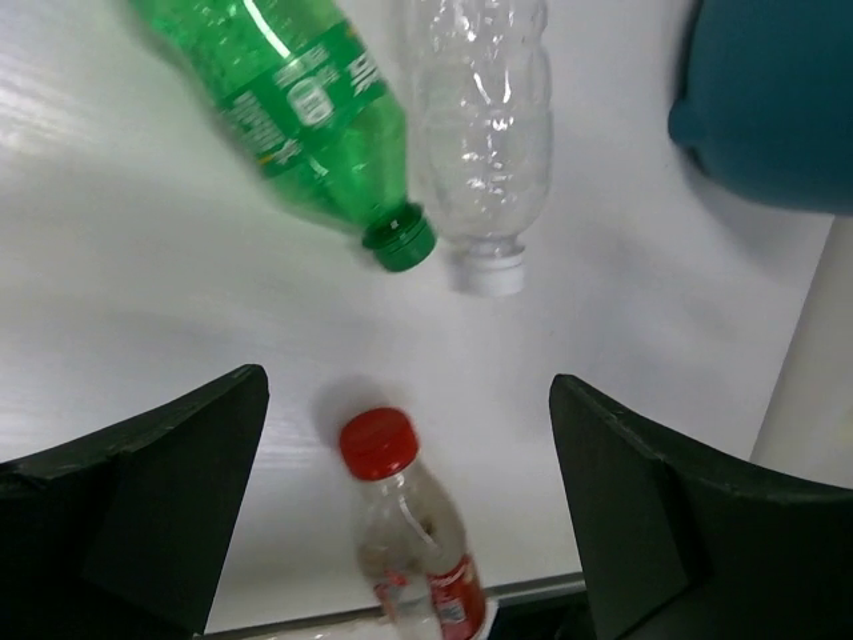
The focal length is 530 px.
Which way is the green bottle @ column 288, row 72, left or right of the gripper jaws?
Left
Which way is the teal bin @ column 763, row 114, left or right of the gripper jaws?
Right
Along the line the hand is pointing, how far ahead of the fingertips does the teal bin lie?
23.0 cm
